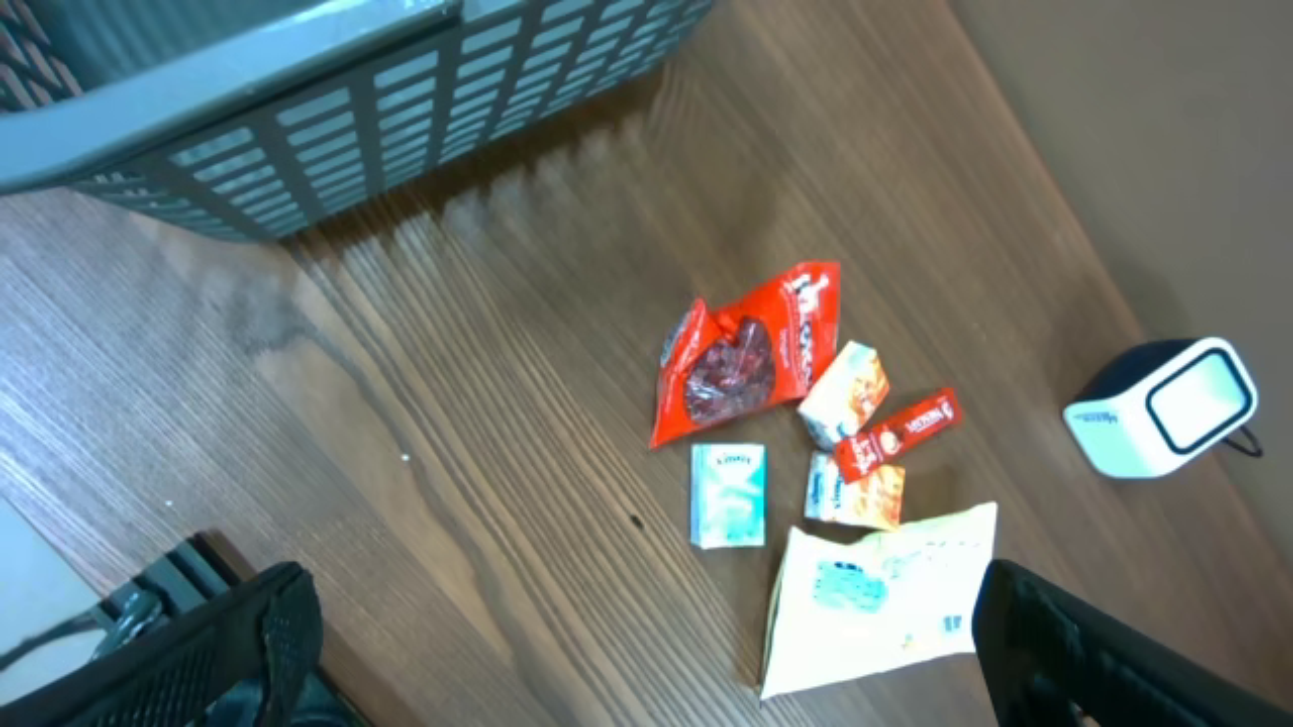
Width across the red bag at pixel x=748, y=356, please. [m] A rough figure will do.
0.08 metres

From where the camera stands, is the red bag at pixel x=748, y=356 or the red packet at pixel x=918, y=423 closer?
the red bag

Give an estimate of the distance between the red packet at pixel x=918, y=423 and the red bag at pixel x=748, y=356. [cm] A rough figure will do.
18 centimetres

